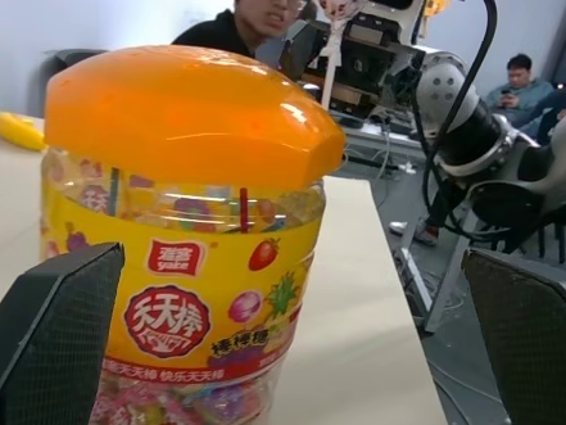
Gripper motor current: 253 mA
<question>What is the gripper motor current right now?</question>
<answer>The gripper motor current is 253 mA.</answer>
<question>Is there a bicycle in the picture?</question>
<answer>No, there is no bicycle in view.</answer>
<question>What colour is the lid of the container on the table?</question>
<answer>Bright orange</answer>
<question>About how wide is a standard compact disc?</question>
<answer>A standard compact disc is about 12 centimetres across.</answer>
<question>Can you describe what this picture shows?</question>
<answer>A clear plastic candy container with a lid and a printed label stands on a pale table between dark gripper fingers, with a robot arm and people in the background.</answer>
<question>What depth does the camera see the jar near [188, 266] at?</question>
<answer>Roughly 18.1 cm</answer>
